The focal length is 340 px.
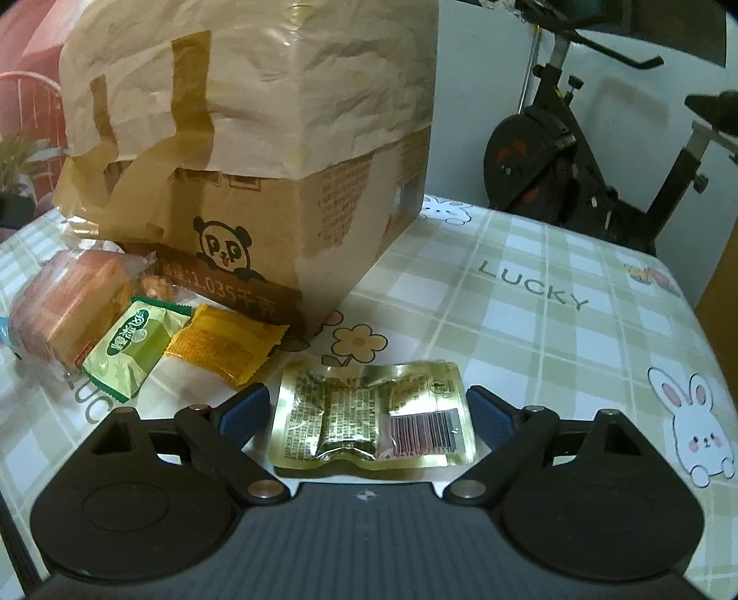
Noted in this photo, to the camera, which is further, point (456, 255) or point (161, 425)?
point (456, 255)

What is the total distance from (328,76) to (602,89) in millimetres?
1373

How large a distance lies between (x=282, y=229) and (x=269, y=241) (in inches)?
0.44

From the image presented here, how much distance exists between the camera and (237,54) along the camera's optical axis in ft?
0.342

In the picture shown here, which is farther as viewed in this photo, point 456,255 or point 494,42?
point 494,42

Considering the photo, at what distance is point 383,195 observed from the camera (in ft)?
0.739

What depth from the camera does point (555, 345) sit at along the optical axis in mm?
189

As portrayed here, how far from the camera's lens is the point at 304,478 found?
126 mm

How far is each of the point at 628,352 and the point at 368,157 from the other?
0.690ft

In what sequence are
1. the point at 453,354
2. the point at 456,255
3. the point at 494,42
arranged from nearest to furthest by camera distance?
the point at 453,354 < the point at 456,255 < the point at 494,42

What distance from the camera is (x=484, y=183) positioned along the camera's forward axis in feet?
4.774

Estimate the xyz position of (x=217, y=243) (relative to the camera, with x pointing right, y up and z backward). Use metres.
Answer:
(-0.081, 0.033, -0.174)

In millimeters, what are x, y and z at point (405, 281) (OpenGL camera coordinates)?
(27, 16, -238)

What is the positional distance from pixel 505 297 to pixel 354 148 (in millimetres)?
143

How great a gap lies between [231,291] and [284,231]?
0.065 meters

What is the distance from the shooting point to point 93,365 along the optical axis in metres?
0.149

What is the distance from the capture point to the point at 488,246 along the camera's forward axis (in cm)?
28.9

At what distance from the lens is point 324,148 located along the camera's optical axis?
13.8cm

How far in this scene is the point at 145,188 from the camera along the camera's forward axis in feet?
0.376

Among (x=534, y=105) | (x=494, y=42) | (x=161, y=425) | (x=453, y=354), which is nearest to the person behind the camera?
(x=161, y=425)

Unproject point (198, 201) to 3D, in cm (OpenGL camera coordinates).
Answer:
(-8.9, 5.4, -16.2)

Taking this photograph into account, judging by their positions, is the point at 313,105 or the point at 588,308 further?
the point at 588,308

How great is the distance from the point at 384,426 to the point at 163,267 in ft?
0.624
